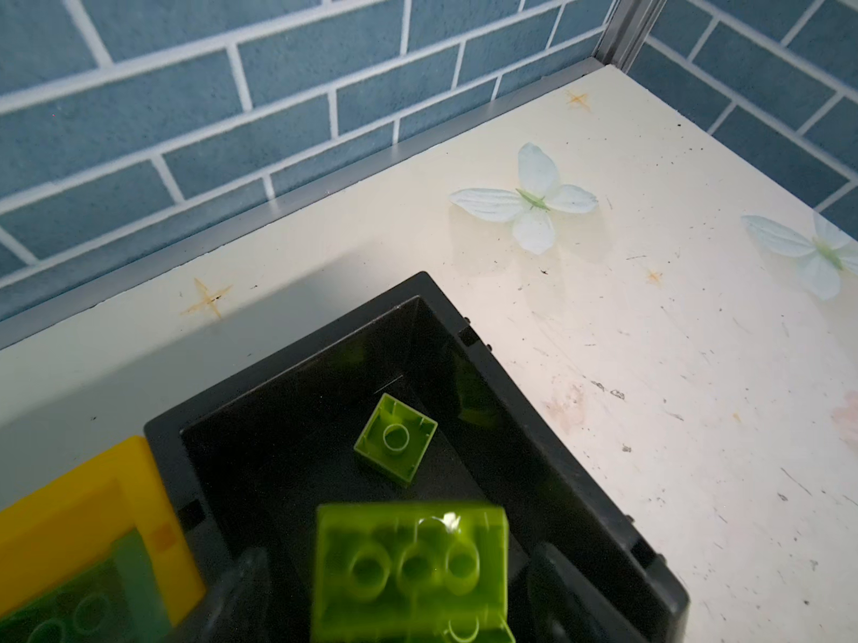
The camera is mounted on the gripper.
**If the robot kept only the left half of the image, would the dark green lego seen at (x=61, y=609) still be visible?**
yes

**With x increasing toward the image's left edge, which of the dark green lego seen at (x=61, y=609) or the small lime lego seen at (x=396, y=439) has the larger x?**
the dark green lego

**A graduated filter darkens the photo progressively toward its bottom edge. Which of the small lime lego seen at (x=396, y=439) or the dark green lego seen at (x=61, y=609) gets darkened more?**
the dark green lego

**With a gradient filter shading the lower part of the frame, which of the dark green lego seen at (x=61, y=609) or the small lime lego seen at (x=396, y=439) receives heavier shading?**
the dark green lego

